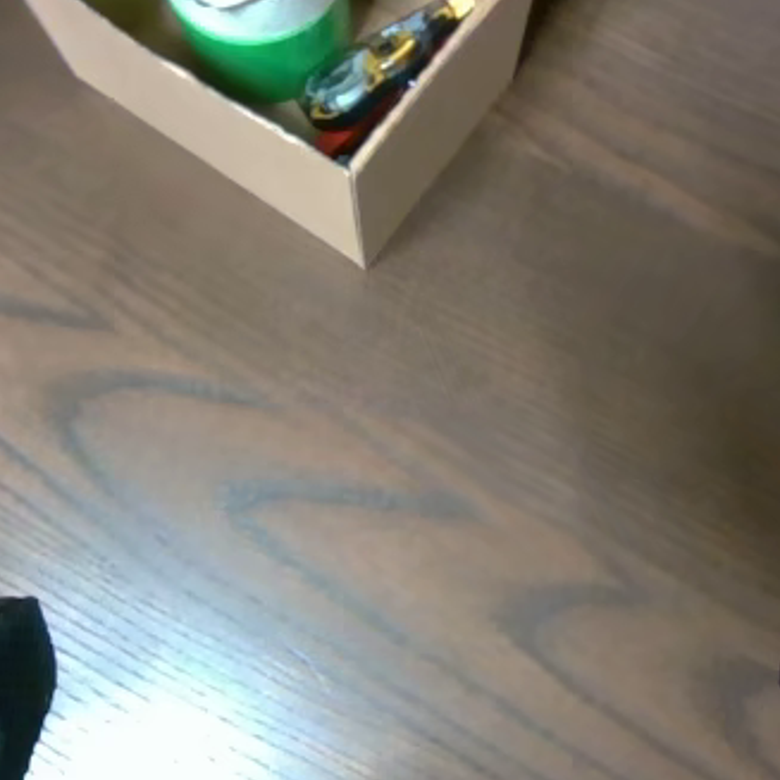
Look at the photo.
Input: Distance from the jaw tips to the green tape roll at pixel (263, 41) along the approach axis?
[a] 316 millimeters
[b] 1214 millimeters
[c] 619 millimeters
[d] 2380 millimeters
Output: a
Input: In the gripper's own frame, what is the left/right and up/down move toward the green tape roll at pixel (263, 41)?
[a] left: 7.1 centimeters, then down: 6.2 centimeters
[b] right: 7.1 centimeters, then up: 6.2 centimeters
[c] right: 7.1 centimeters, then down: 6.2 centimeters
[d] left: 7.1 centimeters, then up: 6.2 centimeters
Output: d
